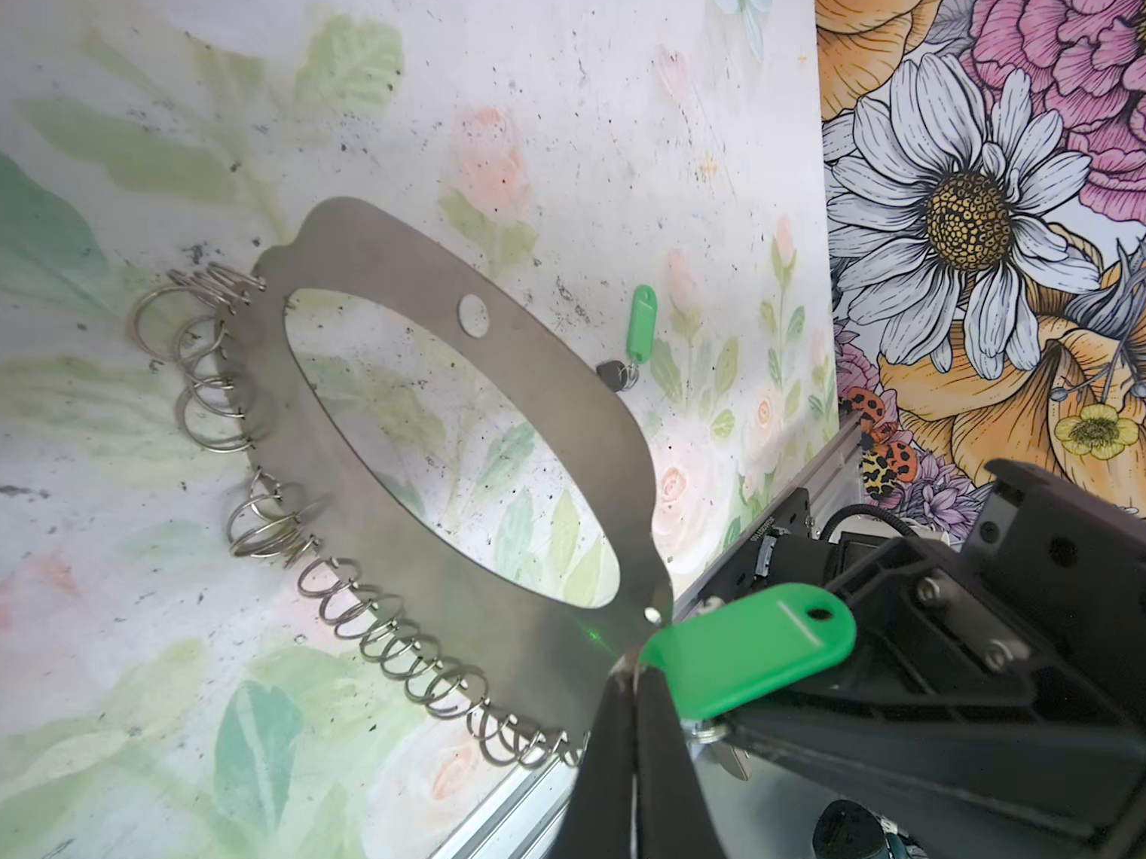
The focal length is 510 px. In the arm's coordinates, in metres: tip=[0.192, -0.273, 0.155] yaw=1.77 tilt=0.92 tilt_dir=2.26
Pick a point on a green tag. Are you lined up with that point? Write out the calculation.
Green tag: at (748, 648)
Spot straight below the gripper: (334, 530)
Error right in the picture ≈ 0.024 m
Error up in the picture ≈ 0.003 m
Picture right, in the arm's axes = (cos(yaw), sin(yaw)) = (cos(1.77), sin(1.77)) = (-0.198, 0.980)
Picture up, in the arm's axes = (-sin(yaw), cos(yaw)) = (-0.980, -0.198)
Move = error right × picture right + error up × picture up = 0.024 × (-0.198, 0.980) + 0.003 × (-0.980, -0.198) = (-0.008, 0.023) m
Target = tip + move = (0.192, -0.273) + (-0.008, 0.023) = (0.184, -0.250) m
Distance to move = √((-0.008)² + 0.023²) = 0.024 m
Lined up (within 0.02 m)? 0.024 ≥ 0.02, so no
